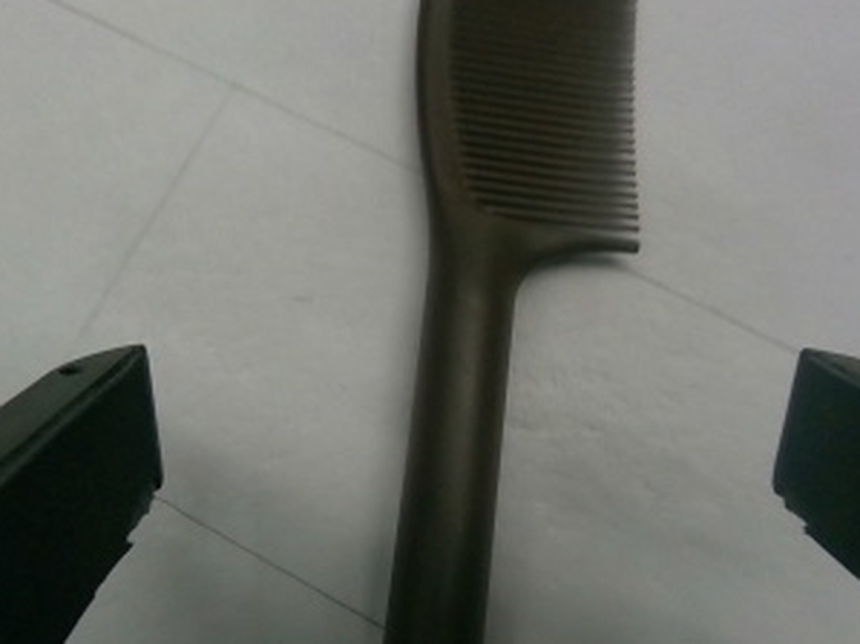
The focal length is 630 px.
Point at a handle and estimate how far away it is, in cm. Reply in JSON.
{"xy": [447, 501], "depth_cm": 12.5}
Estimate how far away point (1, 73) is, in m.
0.15
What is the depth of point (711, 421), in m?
0.14
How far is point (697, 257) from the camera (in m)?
0.14
